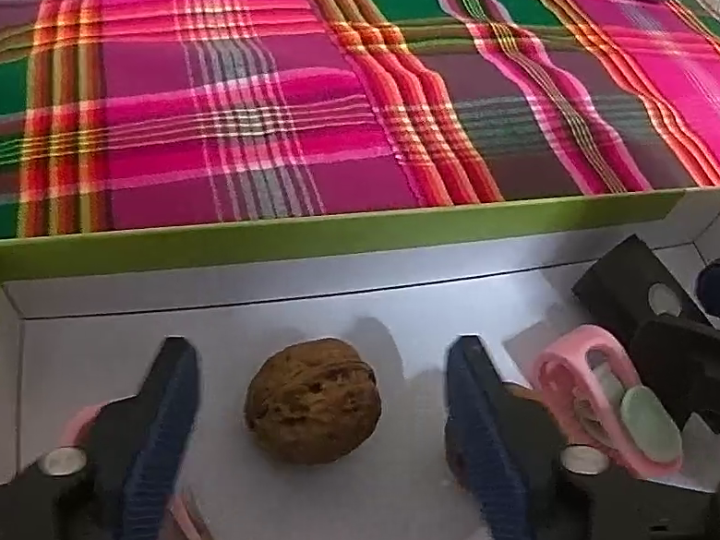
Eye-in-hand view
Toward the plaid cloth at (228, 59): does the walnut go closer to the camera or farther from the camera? farther
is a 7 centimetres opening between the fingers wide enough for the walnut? yep
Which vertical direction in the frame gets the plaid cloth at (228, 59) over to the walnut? down
